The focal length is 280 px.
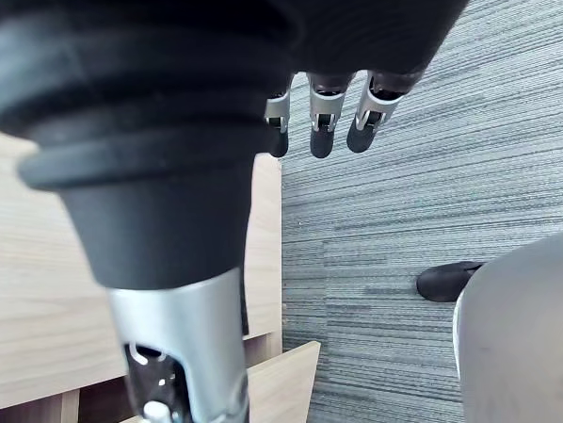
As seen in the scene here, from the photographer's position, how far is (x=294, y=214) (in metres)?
0.733

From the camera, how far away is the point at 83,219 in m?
0.053

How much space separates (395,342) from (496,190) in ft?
1.124

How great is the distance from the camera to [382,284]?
587 mm

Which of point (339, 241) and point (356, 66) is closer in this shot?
point (356, 66)

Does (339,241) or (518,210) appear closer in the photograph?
(518,210)

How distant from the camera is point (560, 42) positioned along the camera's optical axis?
0.508 m

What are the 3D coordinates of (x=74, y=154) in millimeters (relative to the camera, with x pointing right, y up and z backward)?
(-34, 10, -47)

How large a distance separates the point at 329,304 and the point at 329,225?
0.183 m

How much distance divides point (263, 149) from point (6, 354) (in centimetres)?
33.5

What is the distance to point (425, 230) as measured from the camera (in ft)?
1.860

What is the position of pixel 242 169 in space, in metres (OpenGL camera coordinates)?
(-0.008, 0.009, -0.058)

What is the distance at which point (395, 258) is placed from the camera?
0.585m

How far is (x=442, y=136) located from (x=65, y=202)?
0.663 m

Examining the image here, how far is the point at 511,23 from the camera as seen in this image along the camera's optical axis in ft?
1.823

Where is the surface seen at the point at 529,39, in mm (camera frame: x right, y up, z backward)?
(466, 324, -535)

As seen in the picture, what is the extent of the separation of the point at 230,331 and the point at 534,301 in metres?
0.158

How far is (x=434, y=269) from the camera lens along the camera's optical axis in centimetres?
53.0

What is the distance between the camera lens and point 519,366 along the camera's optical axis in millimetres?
134

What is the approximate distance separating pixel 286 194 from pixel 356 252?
0.240 meters

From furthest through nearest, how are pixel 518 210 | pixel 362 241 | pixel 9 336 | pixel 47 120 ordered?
1. pixel 362 241
2. pixel 518 210
3. pixel 9 336
4. pixel 47 120

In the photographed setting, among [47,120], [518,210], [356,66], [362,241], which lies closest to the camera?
[47,120]

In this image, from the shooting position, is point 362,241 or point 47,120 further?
point 362,241
